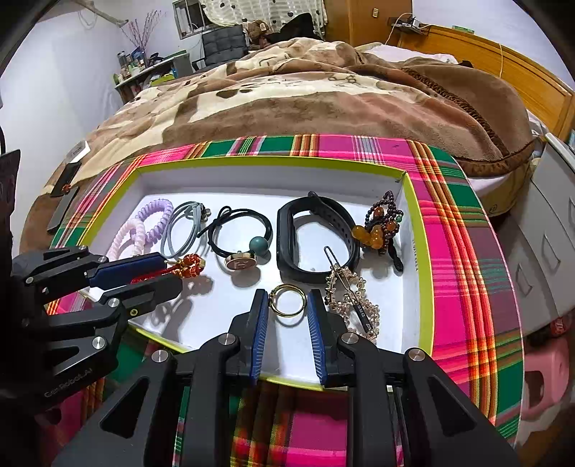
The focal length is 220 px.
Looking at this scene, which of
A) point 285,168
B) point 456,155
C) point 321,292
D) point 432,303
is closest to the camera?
point 432,303

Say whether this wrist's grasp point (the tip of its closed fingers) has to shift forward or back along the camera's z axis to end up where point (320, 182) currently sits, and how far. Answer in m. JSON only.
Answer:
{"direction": "forward", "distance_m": 0.047}

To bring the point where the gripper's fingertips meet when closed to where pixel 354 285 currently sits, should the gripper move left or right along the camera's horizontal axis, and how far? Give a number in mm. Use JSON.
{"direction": "right", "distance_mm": 42}

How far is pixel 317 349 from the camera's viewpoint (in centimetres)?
8.4

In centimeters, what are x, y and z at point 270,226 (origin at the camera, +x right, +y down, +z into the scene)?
(-1.2, -1.1, 16.5)

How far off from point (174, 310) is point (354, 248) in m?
0.130

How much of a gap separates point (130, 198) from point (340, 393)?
27.1 cm

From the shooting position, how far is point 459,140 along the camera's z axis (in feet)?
1.124

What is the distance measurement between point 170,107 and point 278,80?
385mm

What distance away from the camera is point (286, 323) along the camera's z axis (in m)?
0.126

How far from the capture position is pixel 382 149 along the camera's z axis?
0.222m

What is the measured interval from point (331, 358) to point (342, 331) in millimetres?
17

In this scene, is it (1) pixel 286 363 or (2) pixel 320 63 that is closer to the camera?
(1) pixel 286 363

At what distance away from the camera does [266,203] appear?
185mm

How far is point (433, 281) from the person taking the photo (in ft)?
0.419

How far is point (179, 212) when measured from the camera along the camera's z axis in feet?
0.610

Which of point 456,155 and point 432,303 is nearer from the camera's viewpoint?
point 432,303

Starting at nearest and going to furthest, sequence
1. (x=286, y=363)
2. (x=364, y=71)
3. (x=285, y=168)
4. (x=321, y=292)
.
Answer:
1. (x=286, y=363)
2. (x=321, y=292)
3. (x=285, y=168)
4. (x=364, y=71)

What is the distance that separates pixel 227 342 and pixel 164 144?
0.531 metres

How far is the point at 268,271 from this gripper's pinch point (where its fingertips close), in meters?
0.027

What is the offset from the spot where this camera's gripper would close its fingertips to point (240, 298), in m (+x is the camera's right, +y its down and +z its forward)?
(-0.030, 0.001, 0.009)

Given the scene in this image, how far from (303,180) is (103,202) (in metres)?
0.290

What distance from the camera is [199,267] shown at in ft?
0.455

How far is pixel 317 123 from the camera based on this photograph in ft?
1.318

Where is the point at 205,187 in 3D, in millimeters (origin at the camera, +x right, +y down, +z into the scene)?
(-80, -53, 206)

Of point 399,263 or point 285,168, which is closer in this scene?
point 399,263

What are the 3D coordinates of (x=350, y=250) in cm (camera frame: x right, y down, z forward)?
(4.3, 0.6, 14.3)
